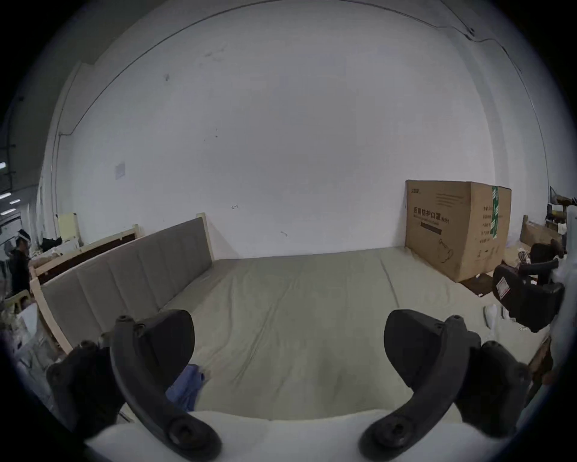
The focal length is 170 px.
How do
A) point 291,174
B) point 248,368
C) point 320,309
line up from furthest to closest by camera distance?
point 291,174, point 320,309, point 248,368

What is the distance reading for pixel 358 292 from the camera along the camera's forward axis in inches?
26.64

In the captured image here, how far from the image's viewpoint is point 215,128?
1.01 m

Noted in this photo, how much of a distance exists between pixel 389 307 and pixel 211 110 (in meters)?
1.59

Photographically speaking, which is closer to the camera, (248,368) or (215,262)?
(248,368)

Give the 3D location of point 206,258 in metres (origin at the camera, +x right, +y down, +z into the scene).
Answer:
(-0.590, 0.189, 1.125)

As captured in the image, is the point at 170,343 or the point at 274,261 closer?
the point at 170,343

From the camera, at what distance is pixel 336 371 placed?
0.34m

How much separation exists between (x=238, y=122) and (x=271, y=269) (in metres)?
1.01

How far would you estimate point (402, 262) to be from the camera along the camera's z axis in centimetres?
86.1

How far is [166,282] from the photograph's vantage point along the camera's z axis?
71.6cm

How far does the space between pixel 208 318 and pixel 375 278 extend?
0.78 meters

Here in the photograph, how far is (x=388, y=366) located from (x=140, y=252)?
1.00 metres

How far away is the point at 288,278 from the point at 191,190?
962mm

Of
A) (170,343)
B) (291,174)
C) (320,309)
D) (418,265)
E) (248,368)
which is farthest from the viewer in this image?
(291,174)

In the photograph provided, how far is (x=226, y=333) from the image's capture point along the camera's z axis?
518 millimetres

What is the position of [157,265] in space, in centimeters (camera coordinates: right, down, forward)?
(-64.5, 16.7, 67.4)

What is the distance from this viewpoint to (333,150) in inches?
39.48

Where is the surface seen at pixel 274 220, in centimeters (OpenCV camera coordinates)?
(-9.5, -7.7, 115.2)

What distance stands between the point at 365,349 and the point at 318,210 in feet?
2.85

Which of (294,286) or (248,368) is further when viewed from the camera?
(294,286)

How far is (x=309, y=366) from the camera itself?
0.37 m

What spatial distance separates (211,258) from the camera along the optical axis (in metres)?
1.20
